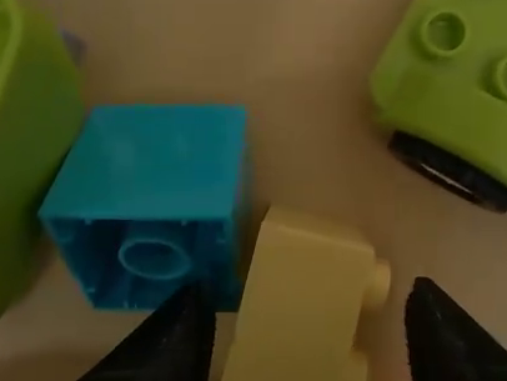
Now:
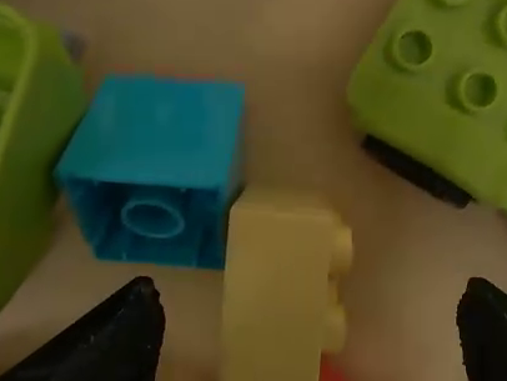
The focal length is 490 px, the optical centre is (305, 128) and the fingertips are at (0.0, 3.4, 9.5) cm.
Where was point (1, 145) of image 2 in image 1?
out of view
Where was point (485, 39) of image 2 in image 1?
out of view
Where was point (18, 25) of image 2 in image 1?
[2, 1]
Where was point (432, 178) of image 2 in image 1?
[473, 175]
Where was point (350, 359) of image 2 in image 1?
out of view
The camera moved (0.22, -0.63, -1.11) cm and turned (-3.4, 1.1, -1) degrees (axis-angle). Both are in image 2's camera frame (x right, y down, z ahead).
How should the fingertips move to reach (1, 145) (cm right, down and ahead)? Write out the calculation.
Match in image 1: out of view, so can't triangulate
Depth by eye: about 7.9 cm
Right of the camera = (x - centre x) * depth / focal length = (1 - 305) * 7.9 / 490 = -4.9 cm
Down from the camera = (y - centre y) * depth / focal length = (145 - 128) * 7.9 / 490 = 0.3 cm
From the fingertips = (right, down, depth) - fingertips = (-4.9, 0.3, 7.9) - (0.0, 3.4, 9.5) = (-4.9, -3.1, -1.6) cm
Is that point where the fingertips would close? no
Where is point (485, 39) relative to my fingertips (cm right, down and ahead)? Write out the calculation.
Match in image 1: out of view, so can't triangulate
Depth by eye: about 10.5 cm
Right of the camera = (x - centre x) * depth / focal length = (485 - 305) * 10.5 / 490 = 3.9 cm
Down from the camera = (y - centre y) * depth / focal length = (39 - 128) * 10.5 / 490 = -1.9 cm
From the fingertips = (right, down, depth) - fingertips = (3.9, -1.9, 10.5) - (0.0, 3.4, 9.5) = (3.9, -5.3, 1.0) cm
Is that point where the fingertips would close? no
